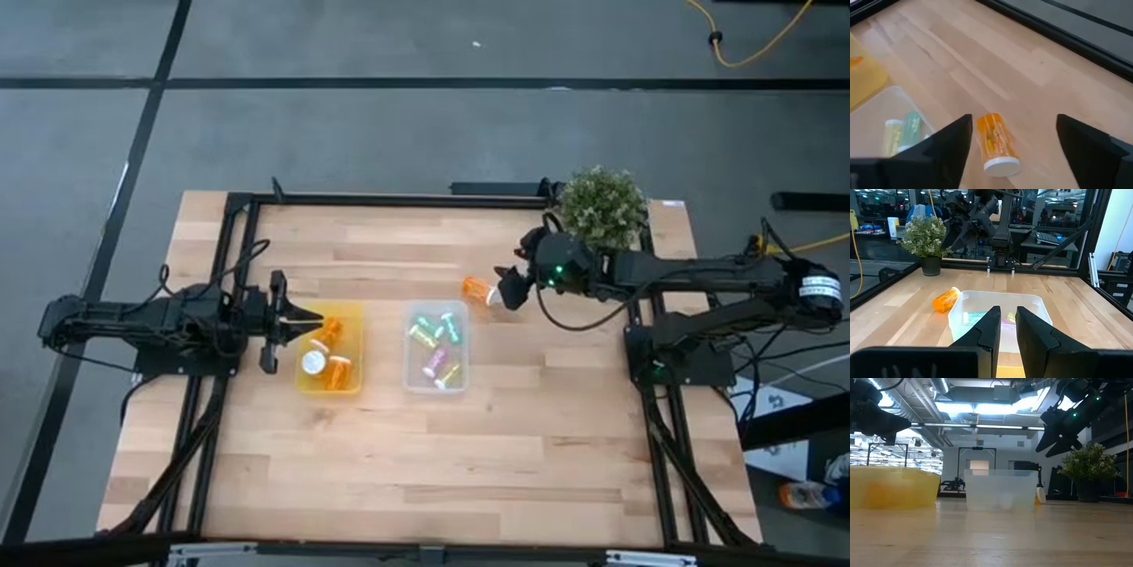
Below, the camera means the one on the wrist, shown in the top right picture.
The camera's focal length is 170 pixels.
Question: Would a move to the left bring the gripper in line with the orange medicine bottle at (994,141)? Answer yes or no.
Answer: Yes

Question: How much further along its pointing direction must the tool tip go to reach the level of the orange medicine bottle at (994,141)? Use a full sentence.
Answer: The orange medicine bottle at (994,141) lies ahead of the gripper tips, along the gripper axis, by 8.4 centimeters.

